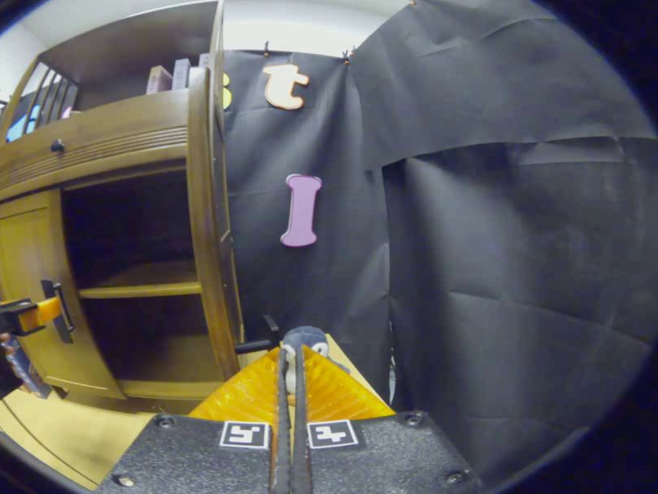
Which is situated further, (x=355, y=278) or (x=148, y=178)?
(x=355, y=278)

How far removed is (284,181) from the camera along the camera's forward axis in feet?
3.195

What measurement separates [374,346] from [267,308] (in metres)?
0.521

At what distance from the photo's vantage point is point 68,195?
0.931 feet

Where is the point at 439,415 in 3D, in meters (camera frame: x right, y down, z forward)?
(0.390, 0.610, 0.637)

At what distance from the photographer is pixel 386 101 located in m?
0.807

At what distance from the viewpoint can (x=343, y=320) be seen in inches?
44.20

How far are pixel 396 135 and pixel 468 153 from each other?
30.7cm

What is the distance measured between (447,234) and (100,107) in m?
0.834

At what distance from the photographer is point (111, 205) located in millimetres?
549

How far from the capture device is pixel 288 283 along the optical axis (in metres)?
1.042

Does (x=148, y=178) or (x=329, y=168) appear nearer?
(x=148, y=178)

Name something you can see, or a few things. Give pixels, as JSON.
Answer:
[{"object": "toy penguin", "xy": [306, 340]}]

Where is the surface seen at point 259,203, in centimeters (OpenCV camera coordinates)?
(-26.1, -19.0, 95.9)

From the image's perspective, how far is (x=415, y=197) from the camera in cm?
74.8

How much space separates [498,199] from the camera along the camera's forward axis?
1.665 ft

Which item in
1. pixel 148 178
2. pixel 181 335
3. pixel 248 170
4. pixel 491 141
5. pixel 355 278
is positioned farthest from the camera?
pixel 355 278

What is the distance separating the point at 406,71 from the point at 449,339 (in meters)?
0.943
